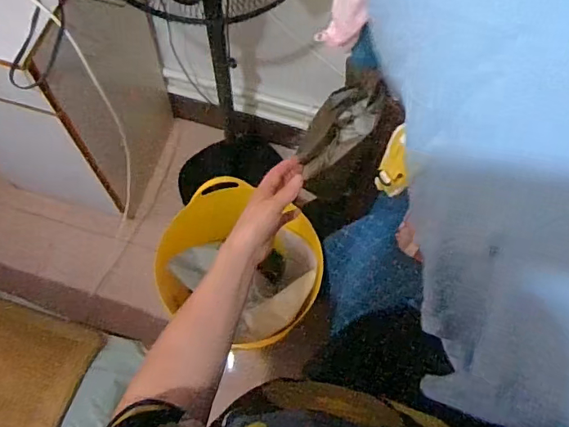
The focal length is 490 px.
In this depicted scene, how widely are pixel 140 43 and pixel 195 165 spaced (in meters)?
0.43

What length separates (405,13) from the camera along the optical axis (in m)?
0.38

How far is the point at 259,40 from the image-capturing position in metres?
1.48

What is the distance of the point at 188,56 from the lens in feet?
4.64

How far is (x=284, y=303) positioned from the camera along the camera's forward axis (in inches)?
49.87

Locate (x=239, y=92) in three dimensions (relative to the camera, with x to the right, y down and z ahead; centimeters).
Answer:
(-14.6, -38.8, 158.0)

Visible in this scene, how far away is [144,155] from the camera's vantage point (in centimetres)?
166.4

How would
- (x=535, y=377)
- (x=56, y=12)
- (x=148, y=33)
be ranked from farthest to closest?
(x=148, y=33), (x=56, y=12), (x=535, y=377)

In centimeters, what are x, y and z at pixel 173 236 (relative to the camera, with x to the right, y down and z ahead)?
(-28.4, 6.0, 125.2)

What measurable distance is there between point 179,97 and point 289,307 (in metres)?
0.83

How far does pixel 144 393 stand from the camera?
0.49 m

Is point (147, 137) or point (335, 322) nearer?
point (335, 322)

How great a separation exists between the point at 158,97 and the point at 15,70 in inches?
28.72

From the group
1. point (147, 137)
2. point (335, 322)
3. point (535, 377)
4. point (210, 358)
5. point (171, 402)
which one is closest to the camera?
point (535, 377)

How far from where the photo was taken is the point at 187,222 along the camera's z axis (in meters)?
1.27

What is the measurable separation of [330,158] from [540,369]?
2.735 feet

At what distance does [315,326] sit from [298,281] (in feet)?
0.40

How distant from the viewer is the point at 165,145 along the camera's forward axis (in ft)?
5.63

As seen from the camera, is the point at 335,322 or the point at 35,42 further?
the point at 335,322

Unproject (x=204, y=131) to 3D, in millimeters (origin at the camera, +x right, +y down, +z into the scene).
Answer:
(-290, -297, 1786)

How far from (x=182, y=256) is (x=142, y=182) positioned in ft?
1.84

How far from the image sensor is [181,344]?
0.53 m
